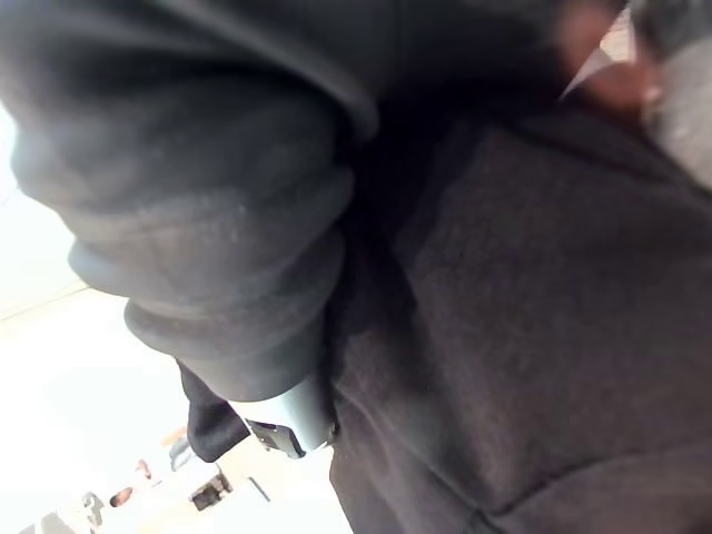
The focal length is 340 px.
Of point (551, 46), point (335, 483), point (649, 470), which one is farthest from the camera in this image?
point (335, 483)

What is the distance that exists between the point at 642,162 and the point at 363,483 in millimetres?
115

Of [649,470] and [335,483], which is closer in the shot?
[649,470]

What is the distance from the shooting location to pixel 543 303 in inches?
2.81

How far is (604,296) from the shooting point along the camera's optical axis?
74mm

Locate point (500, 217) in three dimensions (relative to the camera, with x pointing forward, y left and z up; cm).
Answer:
(8.2, -3.7, 1.5)

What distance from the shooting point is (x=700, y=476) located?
0.061m

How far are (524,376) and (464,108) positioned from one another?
54 millimetres

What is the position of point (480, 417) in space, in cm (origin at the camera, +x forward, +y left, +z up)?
(7.0, -2.7, -2.9)

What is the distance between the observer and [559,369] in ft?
0.214

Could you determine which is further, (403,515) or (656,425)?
(403,515)

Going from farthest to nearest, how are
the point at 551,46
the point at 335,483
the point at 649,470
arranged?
the point at 335,483 → the point at 551,46 → the point at 649,470

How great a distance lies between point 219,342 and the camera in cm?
6.2

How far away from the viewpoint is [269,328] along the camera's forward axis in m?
0.063

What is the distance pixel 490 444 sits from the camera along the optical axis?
71mm

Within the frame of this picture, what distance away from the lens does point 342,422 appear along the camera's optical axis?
3.92 inches

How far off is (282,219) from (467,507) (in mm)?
81

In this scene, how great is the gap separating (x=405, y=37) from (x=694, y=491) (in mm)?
98

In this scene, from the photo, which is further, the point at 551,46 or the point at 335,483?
the point at 335,483

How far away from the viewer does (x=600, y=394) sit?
0.215 ft

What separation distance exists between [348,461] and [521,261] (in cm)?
7.7

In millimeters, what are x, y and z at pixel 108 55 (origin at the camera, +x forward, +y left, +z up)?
(38, 28, 26)
